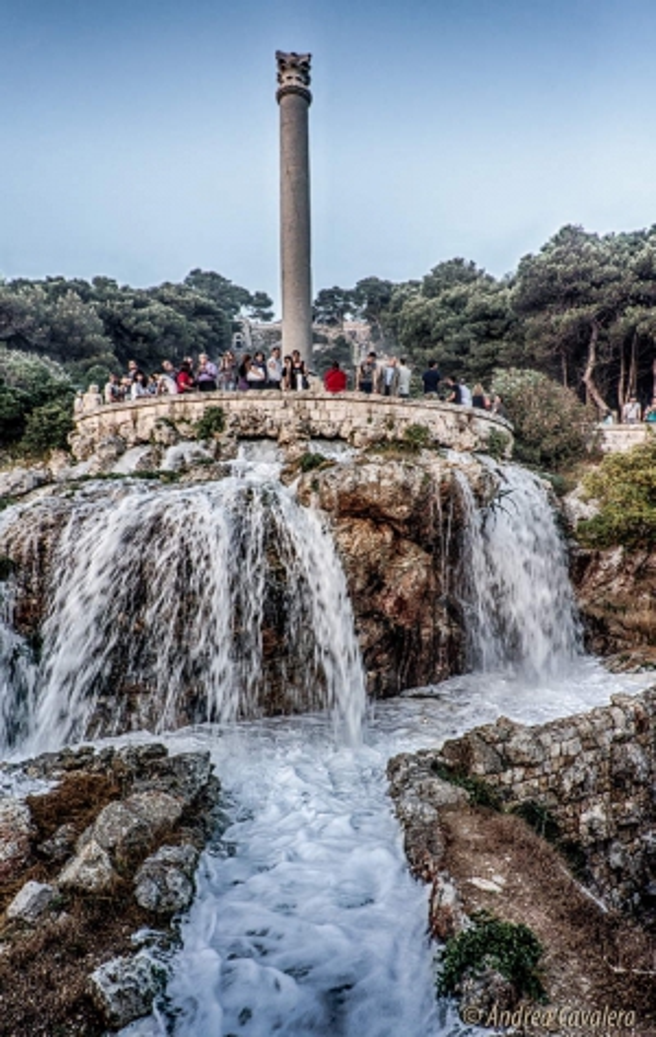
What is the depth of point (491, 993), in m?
3.488
